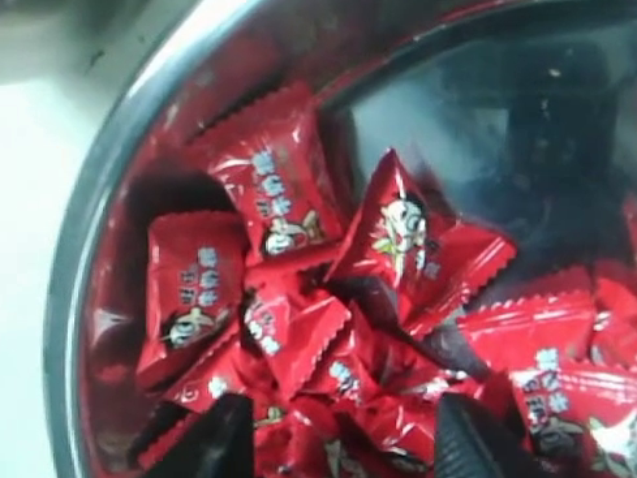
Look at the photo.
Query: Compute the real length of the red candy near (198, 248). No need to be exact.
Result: About 36 mm
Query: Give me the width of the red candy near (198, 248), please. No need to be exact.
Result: About 20 mm
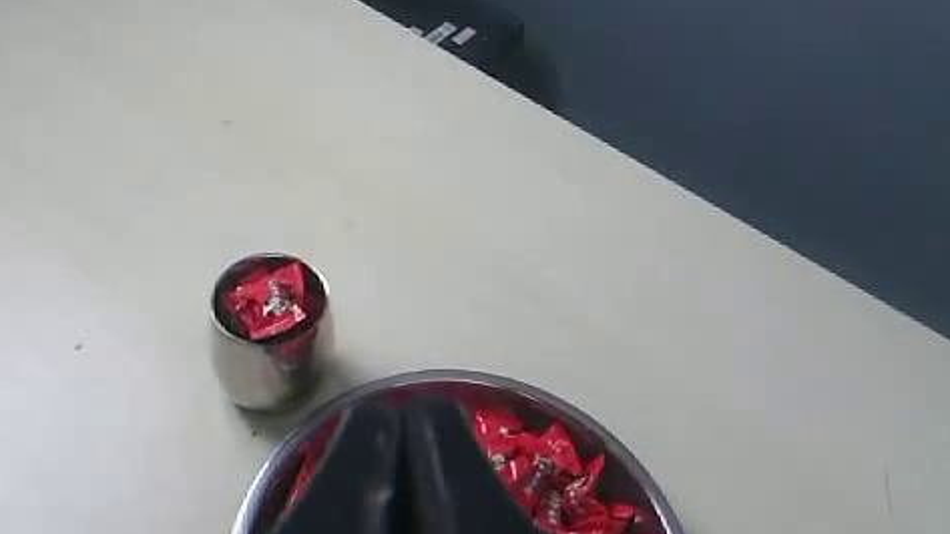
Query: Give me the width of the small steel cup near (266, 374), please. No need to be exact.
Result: About 67 mm
